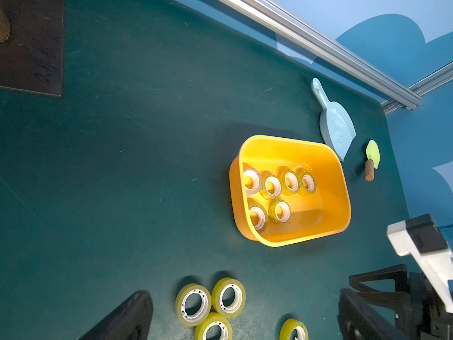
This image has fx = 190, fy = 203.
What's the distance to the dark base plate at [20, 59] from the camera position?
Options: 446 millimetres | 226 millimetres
226 millimetres
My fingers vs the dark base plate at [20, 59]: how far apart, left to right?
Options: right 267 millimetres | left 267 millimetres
left 267 millimetres
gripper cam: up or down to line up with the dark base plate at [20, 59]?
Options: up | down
up
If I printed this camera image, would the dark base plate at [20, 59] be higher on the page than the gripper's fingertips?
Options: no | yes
yes
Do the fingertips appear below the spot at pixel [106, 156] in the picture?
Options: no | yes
yes
